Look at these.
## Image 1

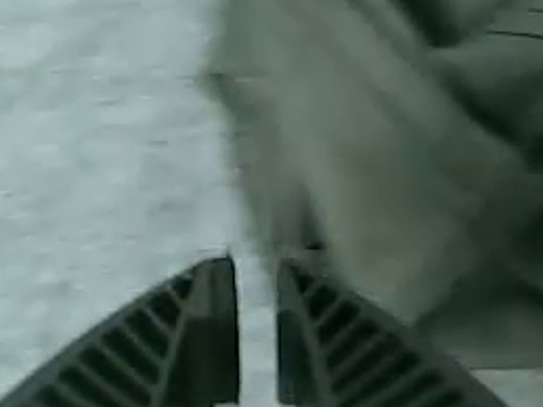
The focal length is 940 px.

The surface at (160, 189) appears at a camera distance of 0.264m.
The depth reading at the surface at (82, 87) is 0.275m.
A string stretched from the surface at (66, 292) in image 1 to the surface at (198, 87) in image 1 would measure 0.068m.
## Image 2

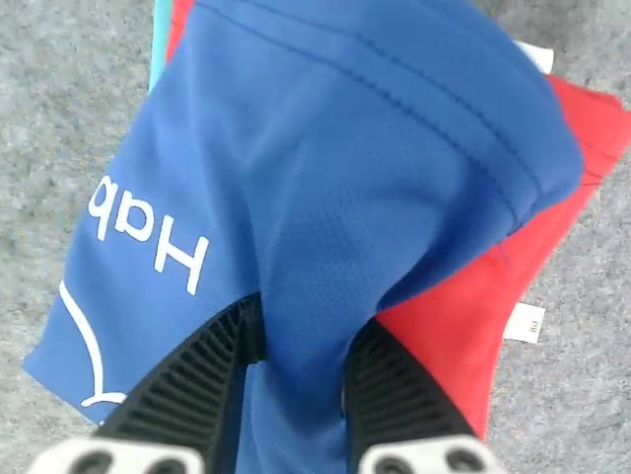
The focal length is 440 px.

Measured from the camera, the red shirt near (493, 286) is 0.149m away.
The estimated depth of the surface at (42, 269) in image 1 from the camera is 0.269m.
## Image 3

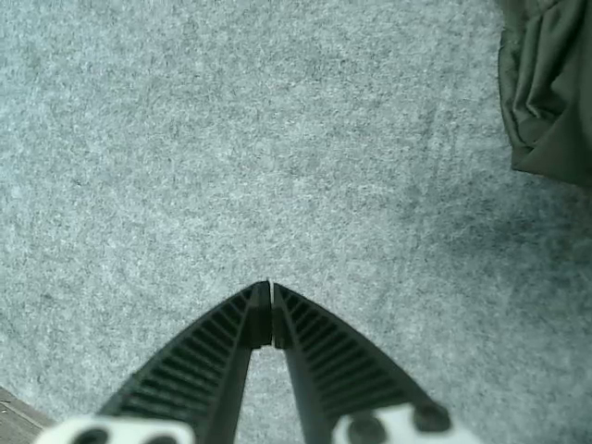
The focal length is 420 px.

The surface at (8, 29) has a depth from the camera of 0.305m.
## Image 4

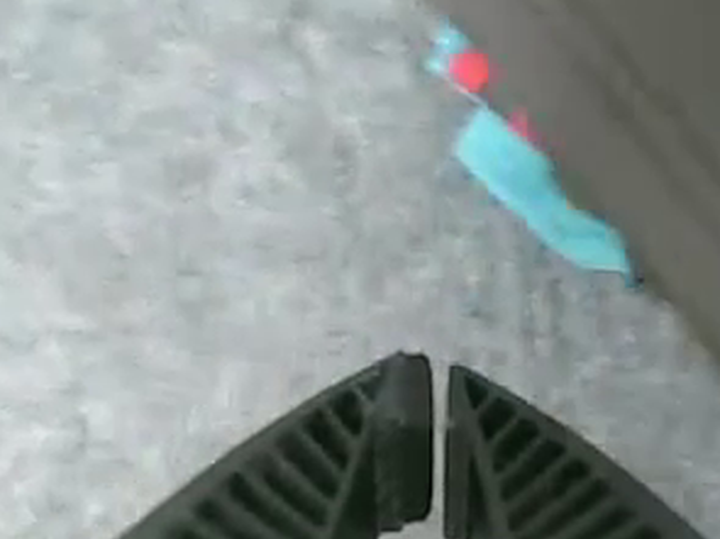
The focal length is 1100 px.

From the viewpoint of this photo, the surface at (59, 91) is 0.264m away.
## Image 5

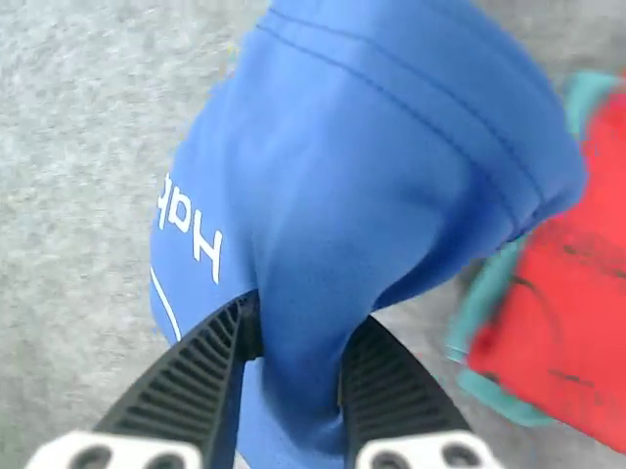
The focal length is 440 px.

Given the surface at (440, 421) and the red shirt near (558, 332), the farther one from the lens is the red shirt near (558, 332).
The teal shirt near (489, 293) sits 0.221m from the camera.
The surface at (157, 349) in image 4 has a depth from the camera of 0.276m.
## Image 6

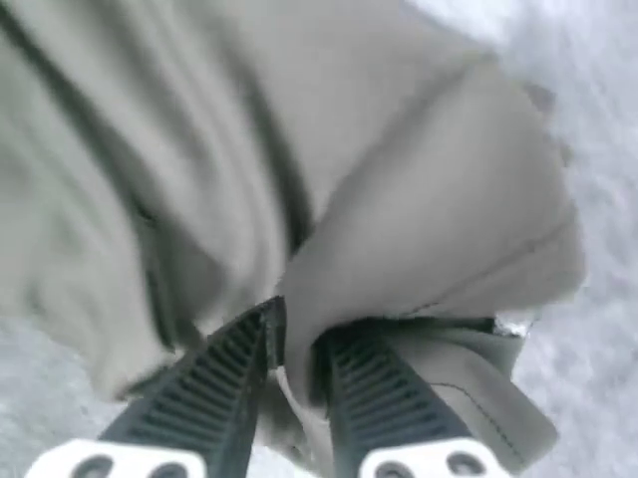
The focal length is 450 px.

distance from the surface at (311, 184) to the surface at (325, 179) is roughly 0.005m
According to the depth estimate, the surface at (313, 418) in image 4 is 0.122m from the camera.
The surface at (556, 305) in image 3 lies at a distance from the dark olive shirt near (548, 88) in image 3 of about 0.094m.
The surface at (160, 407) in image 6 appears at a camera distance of 0.085m.
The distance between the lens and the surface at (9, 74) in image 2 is 0.189m.
